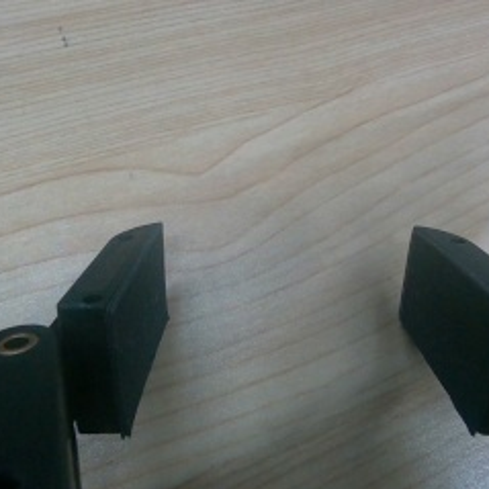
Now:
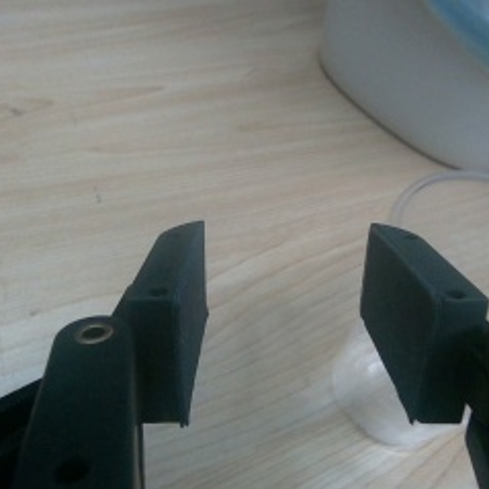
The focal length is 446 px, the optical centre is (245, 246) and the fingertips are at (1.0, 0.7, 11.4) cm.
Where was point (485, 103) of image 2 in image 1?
out of view
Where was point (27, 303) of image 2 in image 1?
out of view
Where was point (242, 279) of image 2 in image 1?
[288, 145]
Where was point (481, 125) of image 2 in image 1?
out of view
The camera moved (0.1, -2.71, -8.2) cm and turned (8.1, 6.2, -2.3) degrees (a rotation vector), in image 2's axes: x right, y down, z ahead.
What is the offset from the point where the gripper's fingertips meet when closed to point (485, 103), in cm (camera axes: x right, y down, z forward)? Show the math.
Match in image 1: out of view, so can't triangulate
Depth by eye ≈ 24.6 cm
Right of the camera ≈ 13.4 cm
Down from the camera ≈ -8.0 cm
Offset = (right, down, depth) − fingertips = (13.4, -8.0, 24.6) − (1.0, 0.7, 11.4) = (12.4, -8.7, 13.2) cm
If I closed now, would that point be between the fingertips? no
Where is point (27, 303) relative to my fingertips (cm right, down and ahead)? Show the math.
Match in image 1: out of view, so can't triangulate
Depth by eye ≈ 19.7 cm
Right of the camera = (x − centre x) × depth / focal length = (27 − 245) × 19.7 / 446 = -9.6 cm
Down from the camera = (y − centre y) × depth / focal length = (303 − 246) × 19.7 / 446 = 2.5 cm
Offset = (right, down, depth) − fingertips = (-9.6, 2.5, 19.7) − (1.0, 0.7, 11.4) = (-10.6, 1.8, 8.3) cm
If I closed now, would that point be between the fingertips? no
